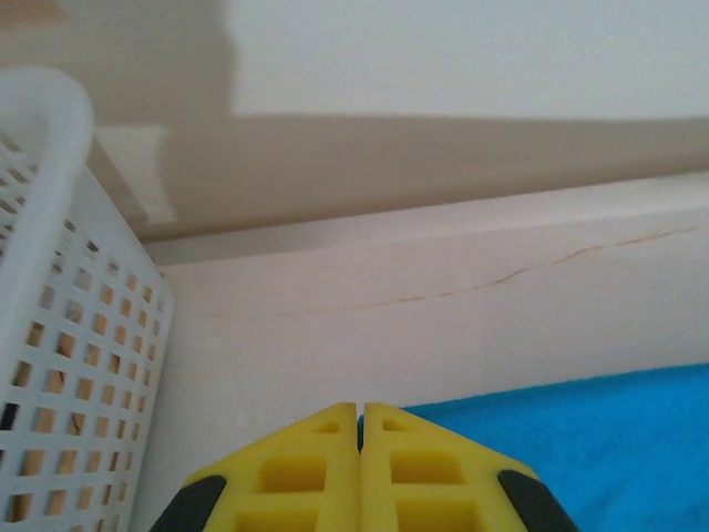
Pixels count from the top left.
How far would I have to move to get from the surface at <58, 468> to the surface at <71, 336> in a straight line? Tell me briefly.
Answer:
It comes to 37 mm.
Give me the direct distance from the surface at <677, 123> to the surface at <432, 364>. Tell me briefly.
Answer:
132 mm
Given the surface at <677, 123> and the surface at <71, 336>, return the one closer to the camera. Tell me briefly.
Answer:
The surface at <71, 336>, I think.
